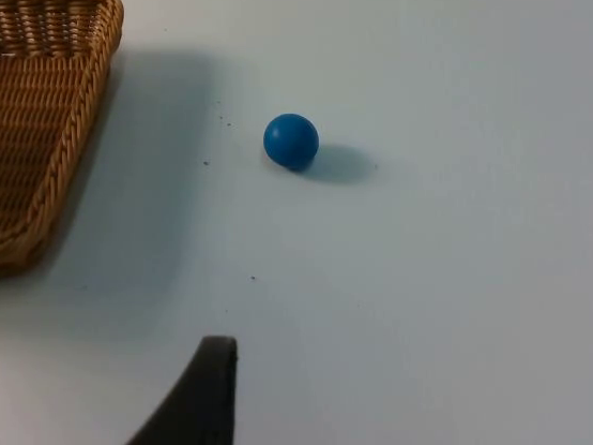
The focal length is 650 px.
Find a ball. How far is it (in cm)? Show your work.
Position in the image: (291, 141)
Endpoints: (265, 128), (316, 153)
Apparent span = √((316 − 265)² + (153 − 128)²) = 57 px
Physical span ≈ 4.3 cm
Distance = focal length × physical span / apparent span = 650 × 4.3 / 57 = 49.0 cm
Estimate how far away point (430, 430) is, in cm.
37.3
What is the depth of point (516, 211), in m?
0.474
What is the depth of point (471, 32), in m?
0.617
